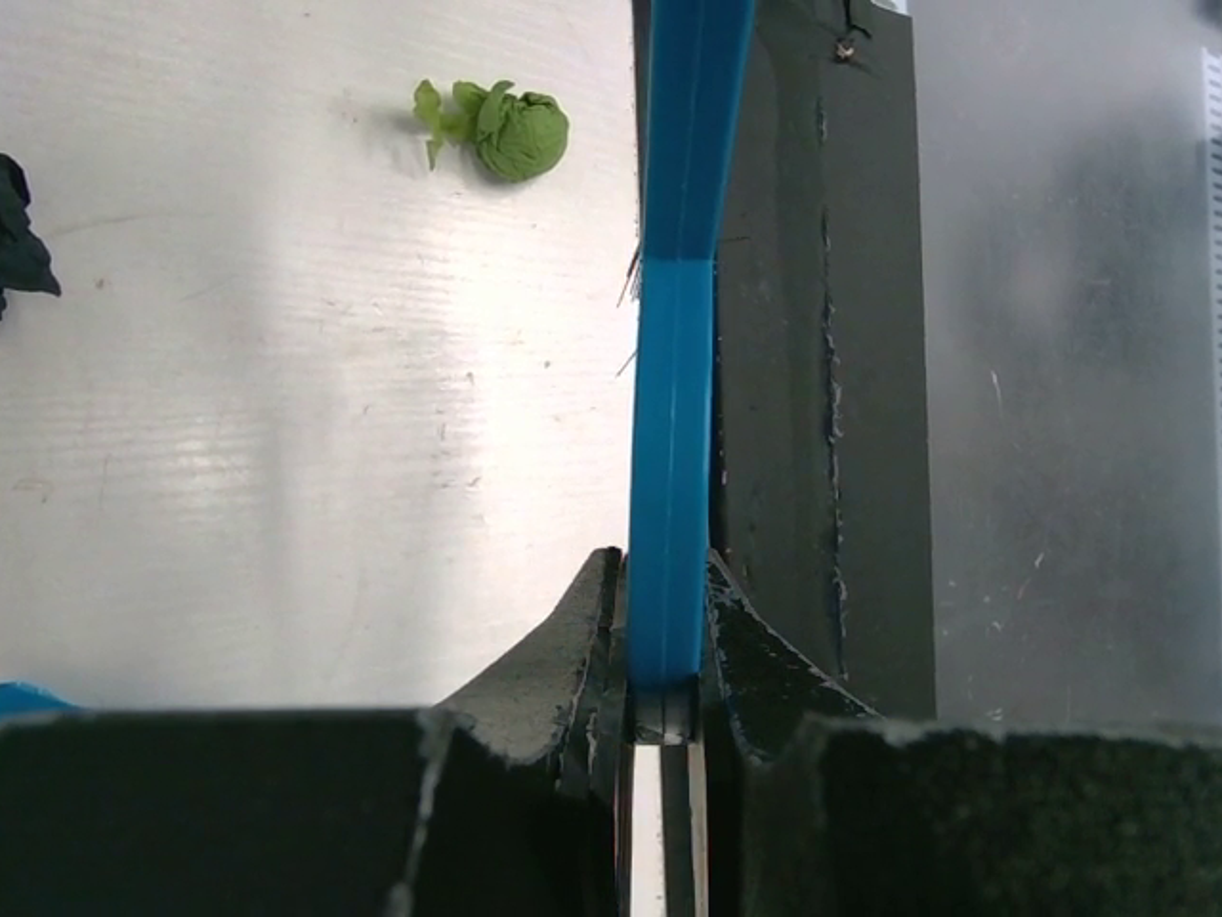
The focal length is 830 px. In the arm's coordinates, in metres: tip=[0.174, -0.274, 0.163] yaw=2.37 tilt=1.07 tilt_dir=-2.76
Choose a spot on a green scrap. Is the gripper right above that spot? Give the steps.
Green scrap: pixel (505, 130)
Spot straight below the gripper: (413, 544)
Gap right in the image: about 0.019 m
Gap up in the image: about 0.133 m
Image right, in the arm's axes = (cos(yaw), sin(yaw)) = (cos(2.37), sin(2.37)) = (-0.717, 0.697)
Image up, in the arm's axes = (-sin(yaw), cos(yaw)) = (-0.697, -0.717)
Move = gap right * image right + gap up * image up = 0.019 * (-0.717, 0.697) + 0.133 * (-0.697, -0.717) = (-0.106, -0.082) m
Target = tip + move = (0.174, -0.274) + (-0.106, -0.082) = (0.068, -0.356) m
Length of the move = sqrt((-0.106)^2 + (-0.082)^2) = 0.134 m
Lined up (within 0.02 m)? 0.134 >= 0.02, so no
